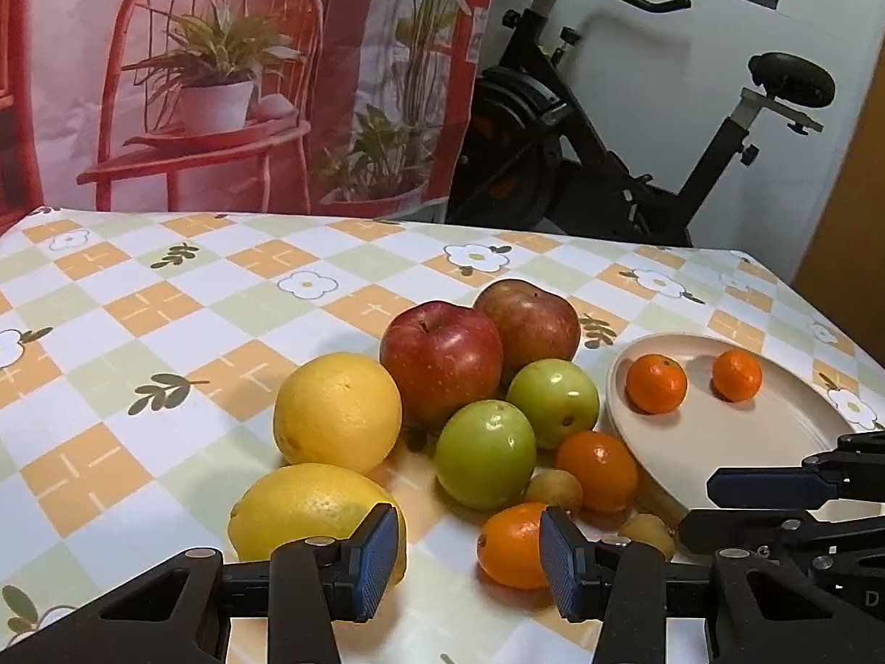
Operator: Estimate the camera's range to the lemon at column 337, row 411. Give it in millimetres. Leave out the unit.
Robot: 217
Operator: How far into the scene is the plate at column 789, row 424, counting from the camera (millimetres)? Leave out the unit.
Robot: 340
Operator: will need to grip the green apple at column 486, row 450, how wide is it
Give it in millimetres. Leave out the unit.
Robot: 44
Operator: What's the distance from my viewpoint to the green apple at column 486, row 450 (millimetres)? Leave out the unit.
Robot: 230
